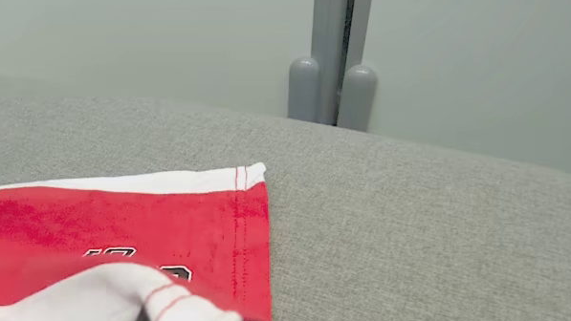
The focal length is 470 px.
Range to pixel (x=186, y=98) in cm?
78.8
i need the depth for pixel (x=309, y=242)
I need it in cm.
25.2
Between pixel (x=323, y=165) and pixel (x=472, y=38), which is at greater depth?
pixel (x=472, y=38)
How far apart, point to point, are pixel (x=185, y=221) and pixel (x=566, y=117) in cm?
51.9
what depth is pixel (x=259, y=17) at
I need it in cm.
67.0
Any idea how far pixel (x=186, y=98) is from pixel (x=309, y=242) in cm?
58.0
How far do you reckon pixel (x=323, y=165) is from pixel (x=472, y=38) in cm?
36.5
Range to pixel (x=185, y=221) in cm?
25.4
